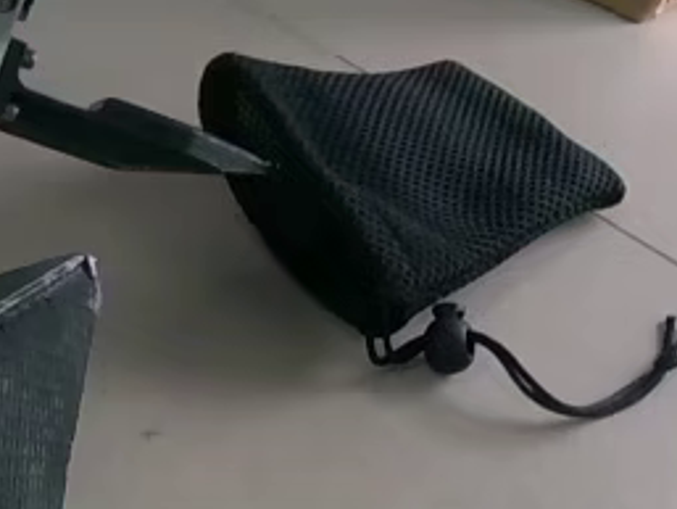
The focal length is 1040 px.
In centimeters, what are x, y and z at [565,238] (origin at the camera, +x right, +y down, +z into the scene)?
(8.0, -0.6, 36.3)

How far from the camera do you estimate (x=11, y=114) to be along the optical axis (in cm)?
25.9

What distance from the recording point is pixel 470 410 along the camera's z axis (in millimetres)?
291

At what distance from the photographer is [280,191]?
0.996 ft

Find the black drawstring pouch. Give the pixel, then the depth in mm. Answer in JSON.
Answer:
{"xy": [412, 191], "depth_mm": 325}

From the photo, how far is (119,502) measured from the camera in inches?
9.84

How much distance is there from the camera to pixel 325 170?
0.30 meters

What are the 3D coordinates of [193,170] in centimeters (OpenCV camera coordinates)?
(-4.0, -2.4, 28.8)

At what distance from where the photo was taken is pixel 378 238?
11.41 inches

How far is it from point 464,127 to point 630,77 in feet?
0.46

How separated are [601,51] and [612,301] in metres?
0.18

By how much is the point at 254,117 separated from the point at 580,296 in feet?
0.40

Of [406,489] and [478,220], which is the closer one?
[406,489]

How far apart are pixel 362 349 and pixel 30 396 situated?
22.1 centimetres

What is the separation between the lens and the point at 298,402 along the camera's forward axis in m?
0.28

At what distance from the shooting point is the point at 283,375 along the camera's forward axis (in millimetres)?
290
